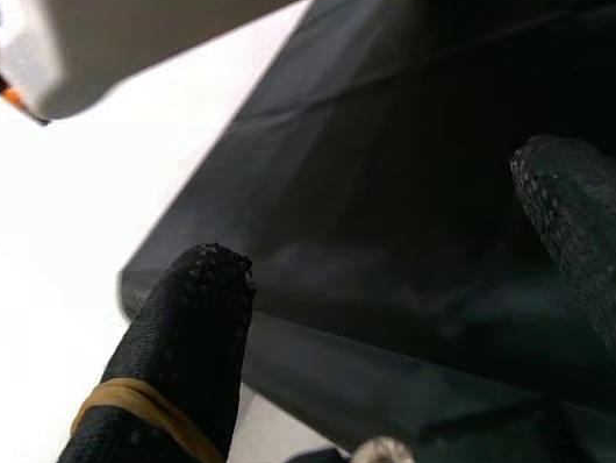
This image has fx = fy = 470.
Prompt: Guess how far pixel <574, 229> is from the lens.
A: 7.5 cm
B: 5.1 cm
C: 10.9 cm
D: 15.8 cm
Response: A

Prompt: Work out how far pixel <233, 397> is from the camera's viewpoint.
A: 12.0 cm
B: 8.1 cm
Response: B

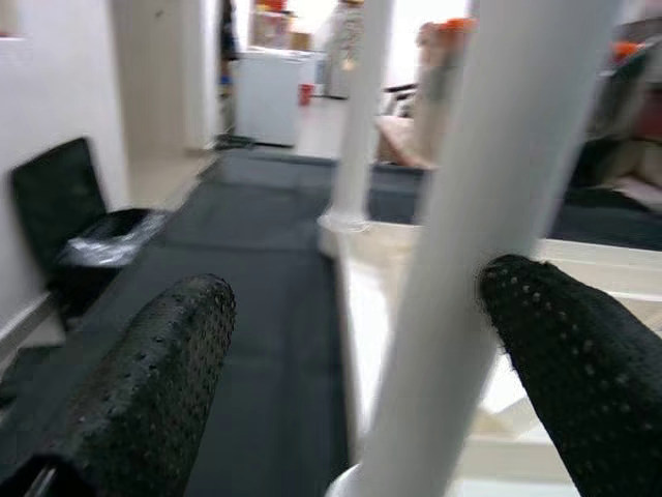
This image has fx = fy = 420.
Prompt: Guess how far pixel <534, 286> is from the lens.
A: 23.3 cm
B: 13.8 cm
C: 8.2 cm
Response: C

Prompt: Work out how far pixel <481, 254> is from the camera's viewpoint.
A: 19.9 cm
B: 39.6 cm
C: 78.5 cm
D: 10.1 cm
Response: D

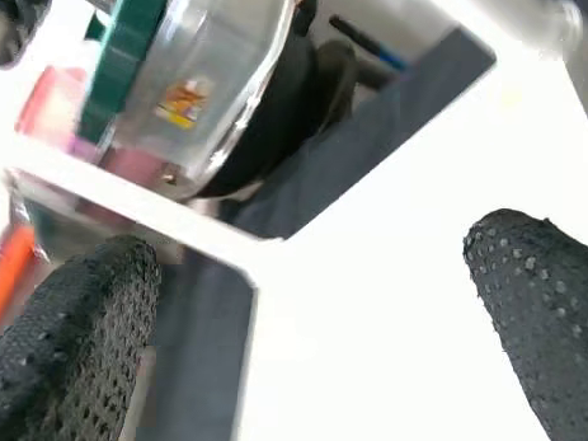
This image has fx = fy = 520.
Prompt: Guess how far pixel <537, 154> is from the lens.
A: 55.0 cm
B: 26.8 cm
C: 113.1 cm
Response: B

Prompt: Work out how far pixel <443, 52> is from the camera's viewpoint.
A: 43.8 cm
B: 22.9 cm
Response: A

